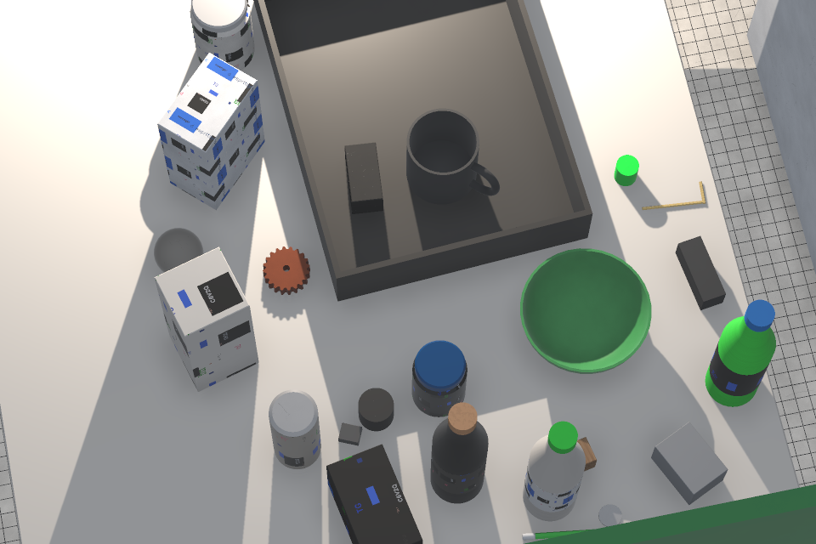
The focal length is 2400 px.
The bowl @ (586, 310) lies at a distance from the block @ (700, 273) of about 0.5 feet.
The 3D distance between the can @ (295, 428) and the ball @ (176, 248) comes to 0.9 feet.
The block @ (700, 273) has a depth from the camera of 9.0 feet.
